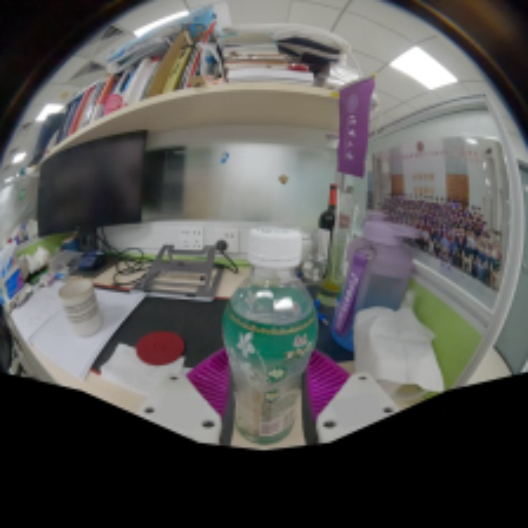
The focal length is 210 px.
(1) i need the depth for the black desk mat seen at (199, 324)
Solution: 36.6 cm.
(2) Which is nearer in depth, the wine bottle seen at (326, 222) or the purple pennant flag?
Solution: The purple pennant flag.
